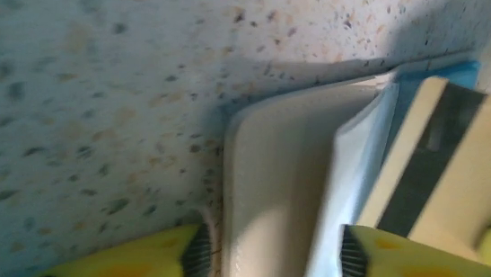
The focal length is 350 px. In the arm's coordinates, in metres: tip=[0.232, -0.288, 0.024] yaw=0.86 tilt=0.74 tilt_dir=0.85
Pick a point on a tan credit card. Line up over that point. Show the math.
Tan credit card: at (450, 168)
Where the gripper would land: (252, 222)
Gap right in the image: about 0.065 m
Gap up in the image: about 0.002 m
Image right, in the arm's axes = (cos(yaw), sin(yaw)) = (cos(0.86), sin(0.86)) = (0.652, 0.758)
Image up, in the arm's axes = (-sin(yaw), cos(yaw)) = (-0.758, 0.652)
Move = gap right * image right + gap up * image up = 0.065 * (0.652, 0.758) + 0.002 * (-0.758, 0.652) = (0.041, 0.051) m
Goal = tip + move = (0.232, -0.288) + (0.041, 0.051) = (0.273, -0.237) m
Length of the move = sqrt(0.041^2 + 0.051^2) = 0.065 m
Lined up to begin with (within 0.02 m)? 0.065 >= 0.02, so no
